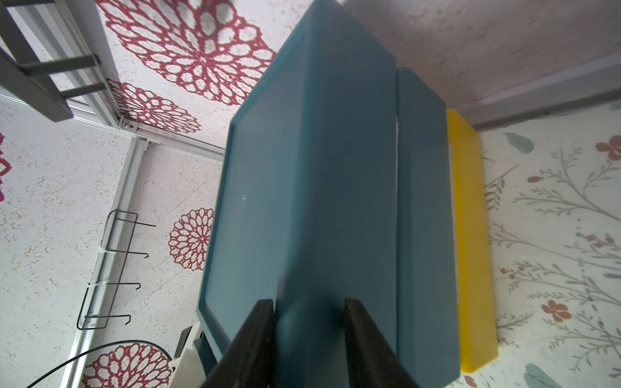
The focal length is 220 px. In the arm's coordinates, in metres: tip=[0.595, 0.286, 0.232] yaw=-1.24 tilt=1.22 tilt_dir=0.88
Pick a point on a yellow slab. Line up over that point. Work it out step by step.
Yellow slab: pixel (470, 235)
Spot straight below the gripper: (309, 313)
Error right in the picture ≈ 0.019 m
Error up in the picture ≈ 0.054 m
Picture right, in the arm's axes = (cos(yaw), sin(yaw)) = (cos(-1.24), sin(-1.24)) = (0.325, -0.946)
Picture up, in the arm's axes = (-sin(yaw), cos(yaw)) = (0.946, 0.325)
Move = error right × picture right + error up × picture up = 0.019 × (0.325, -0.946) + 0.054 × (0.946, 0.325) = (0.057, 0.000) m
New position = tip + move = (0.595, 0.286) + (0.057, 0.000) = (0.652, 0.286) m
Distance to move = √(0.057² + 0.000²) = 0.057 m
Lined up already (within 0.02 m)? 0.057 ≥ 0.02, so no
